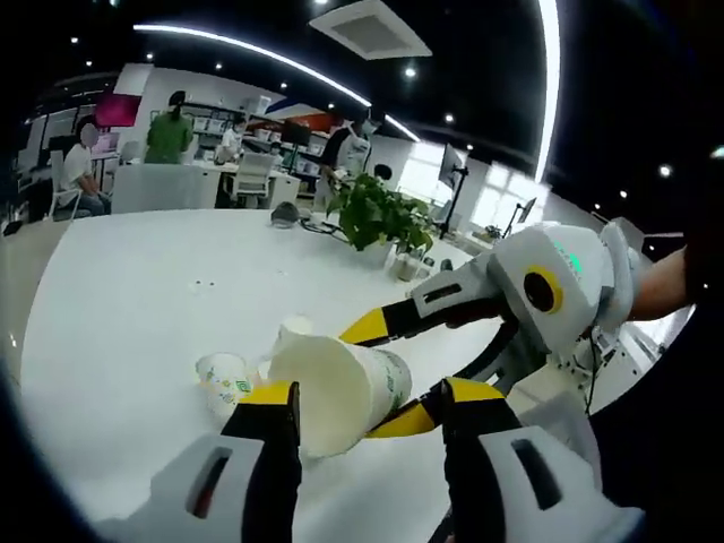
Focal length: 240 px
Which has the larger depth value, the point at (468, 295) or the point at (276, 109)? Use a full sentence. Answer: Comparing how far the point at (468, 295) and the point at (276, 109) are from the camera, the farther is the point at (276, 109).
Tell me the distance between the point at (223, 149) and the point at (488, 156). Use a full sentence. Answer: A string stretched from the point at (223, 149) to the point at (488, 156) would measure 18.1 feet.
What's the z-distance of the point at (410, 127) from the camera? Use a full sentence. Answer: The point at (410, 127) appears at a camera distance of 16.4 feet.
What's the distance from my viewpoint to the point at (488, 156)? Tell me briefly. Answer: The point at (488, 156) sits 15.5 feet from the camera.
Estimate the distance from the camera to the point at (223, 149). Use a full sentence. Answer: The point at (223, 149) appears at a camera distance of 9.5 feet.
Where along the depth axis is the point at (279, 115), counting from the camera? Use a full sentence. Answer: The z-distance from the camera to the point at (279, 115) is 14.6 feet.
